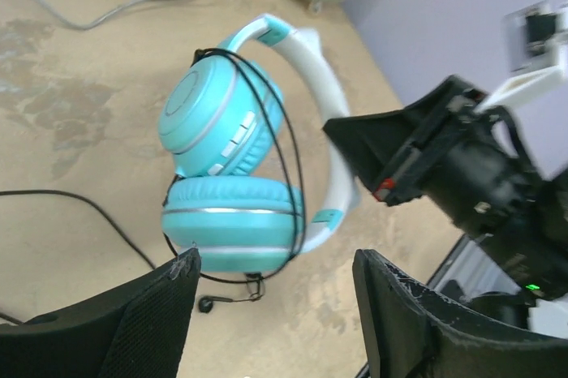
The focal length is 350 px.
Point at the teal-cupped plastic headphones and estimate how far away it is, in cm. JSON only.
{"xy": [232, 212], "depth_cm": 18.5}
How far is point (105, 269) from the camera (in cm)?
32.0
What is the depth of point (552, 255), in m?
0.199
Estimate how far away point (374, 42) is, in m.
0.712
